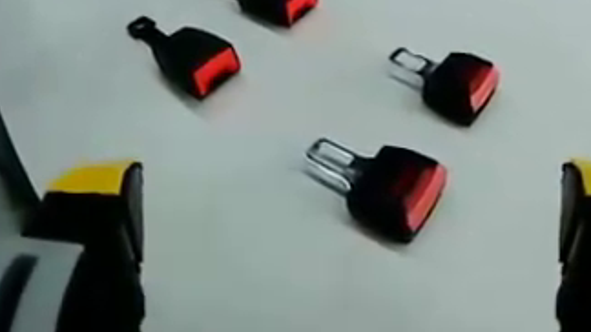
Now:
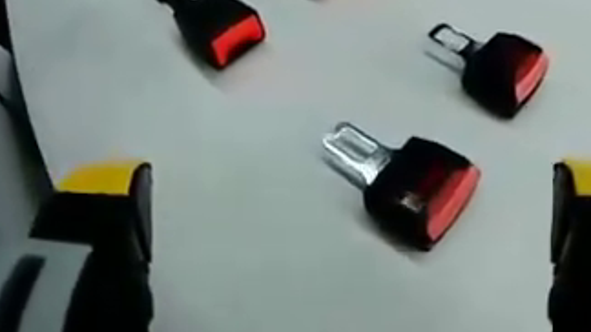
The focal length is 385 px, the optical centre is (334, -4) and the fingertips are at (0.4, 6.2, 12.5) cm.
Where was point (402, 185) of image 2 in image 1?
[378, 189]
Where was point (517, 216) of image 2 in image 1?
[484, 208]
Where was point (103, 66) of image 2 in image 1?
[85, 100]
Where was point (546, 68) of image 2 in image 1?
[497, 80]
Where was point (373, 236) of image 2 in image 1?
[354, 235]
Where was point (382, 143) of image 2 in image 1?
[357, 153]
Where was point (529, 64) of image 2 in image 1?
[482, 78]
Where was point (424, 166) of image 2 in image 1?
[395, 172]
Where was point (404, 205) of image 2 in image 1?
[383, 203]
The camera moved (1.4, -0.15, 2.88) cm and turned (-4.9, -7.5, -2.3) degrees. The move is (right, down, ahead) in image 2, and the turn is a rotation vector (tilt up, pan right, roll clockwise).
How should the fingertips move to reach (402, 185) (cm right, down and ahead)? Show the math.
Match in image 1: (378, 189)
Lens distortion: noticeable, but triangulation still works here
Corrected for the turn = (378, 189) rotated by (4.9, 7.5, 2.3) degrees = (420, 156)
Shift in y = 156 − 185 = -29 px
Pixels from centre = 156 − (-4) = 160 px
Depth = (focal length × move down − pixels from centre × move ahead) ÷ shift = (385 × (-0.15) − 160 × 2.88) ÷ (-29) = (-57.75 − 460.8) ÷ (-29) = -518.55 ÷ (-29) = 17.9 cm
Right of the camera ≈ 3.5 cm
Down from the camera ≈ 9.7 cm
Offset = (right, down, depth) − fingertips = (3.5, 9.7, 17.9) − (0.4, 6.2, 12.5) = (3.1, 3.5, 5.4) cm
Would closing now pinch that exact spot? no
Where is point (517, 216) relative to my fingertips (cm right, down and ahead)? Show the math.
Match in image 1: (484, 208)
Lens distortion: too large to triangulate
Estimated depth ≈ 16.9 cm
Right of the camera ≈ 10.0 cm
Down from the camera ≈ 12.0 cm
Offset = (right, down, depth) − fingertips = (10.0, 12.0, 16.9) − (0.4, 6.2, 12.5) = (9.6, 5.8, 4.4) cm
Would closing now pinch that exact spot? no
